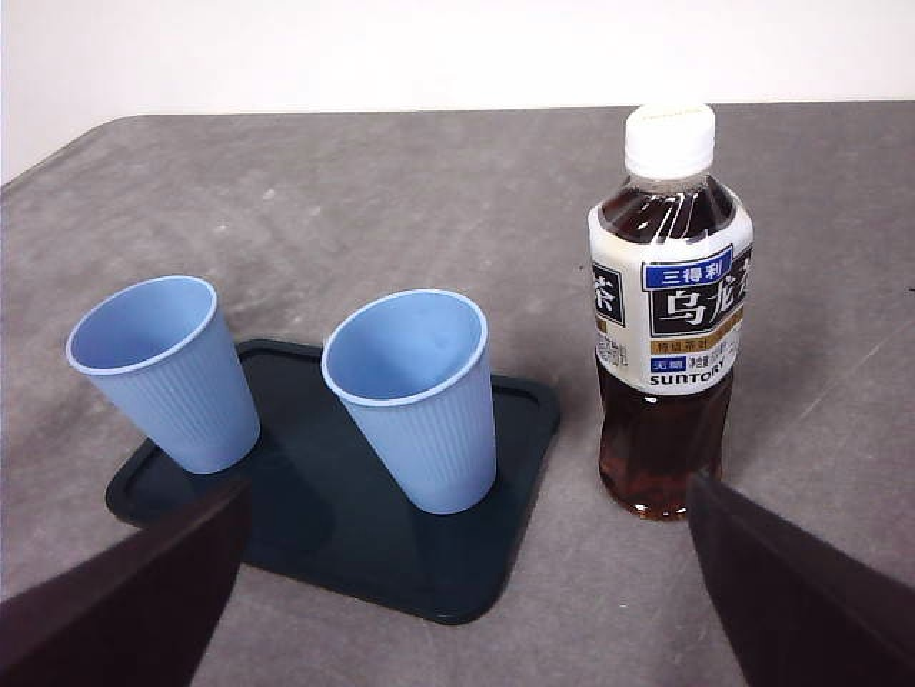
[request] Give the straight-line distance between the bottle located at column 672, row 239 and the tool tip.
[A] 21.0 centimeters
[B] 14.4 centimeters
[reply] B
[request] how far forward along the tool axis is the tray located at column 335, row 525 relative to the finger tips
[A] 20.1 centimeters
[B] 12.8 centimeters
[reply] A
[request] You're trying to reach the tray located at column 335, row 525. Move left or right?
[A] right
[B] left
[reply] B
